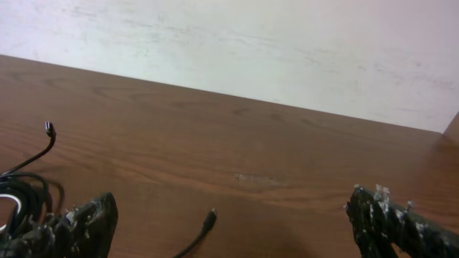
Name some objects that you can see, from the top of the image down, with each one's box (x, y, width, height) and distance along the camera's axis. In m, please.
- black cable: [0, 122, 57, 119], 0.257 m
- black cable: [174, 209, 43, 49], 0.286 m

